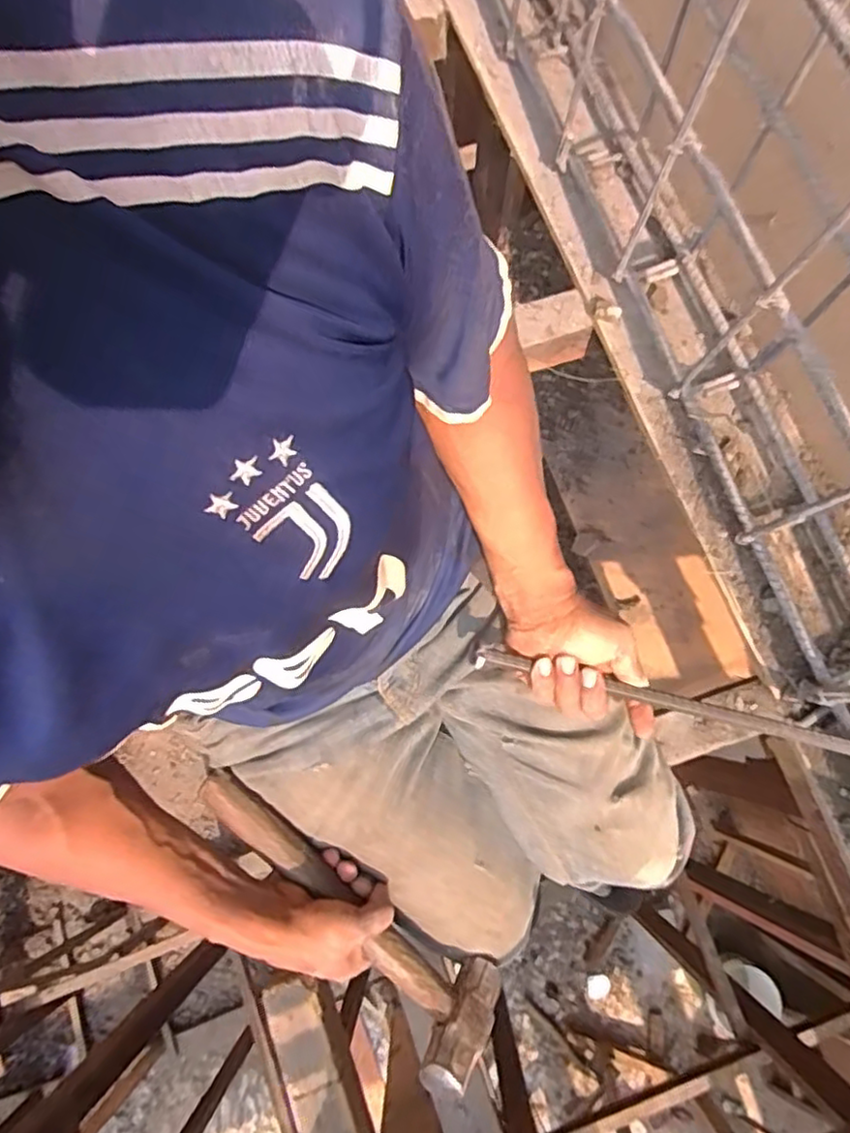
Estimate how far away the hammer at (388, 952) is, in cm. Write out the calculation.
Edges: (213, 769), (464, 1092)
True size across the line of sight ≈ 34.0 cm
Apparent size = √((464 - 213)² + (1092 - 769)²) = 409 px
Focal length ≈ 660 px
Depth = focal length × true size / apparent size = 660 × 34.0 / 409 = 54.9 cm
